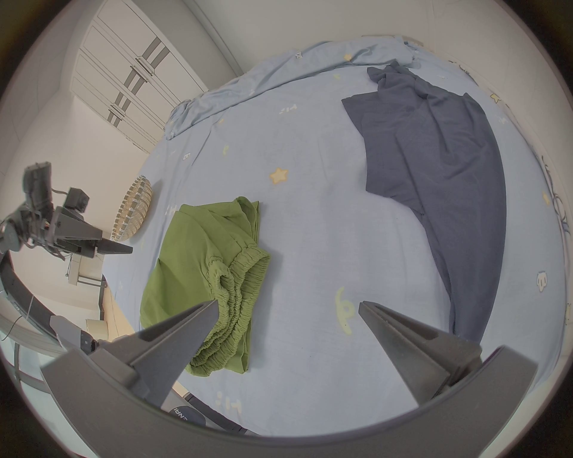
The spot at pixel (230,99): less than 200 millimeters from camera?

No.

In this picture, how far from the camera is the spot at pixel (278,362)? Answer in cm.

15.8 centimeters.

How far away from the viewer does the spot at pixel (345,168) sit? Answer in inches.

8.9 inches.

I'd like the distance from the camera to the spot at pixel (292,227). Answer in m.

0.221 meters.

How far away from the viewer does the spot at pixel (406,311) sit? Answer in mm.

131 millimeters.

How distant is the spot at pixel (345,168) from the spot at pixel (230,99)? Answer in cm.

65.5 centimeters.

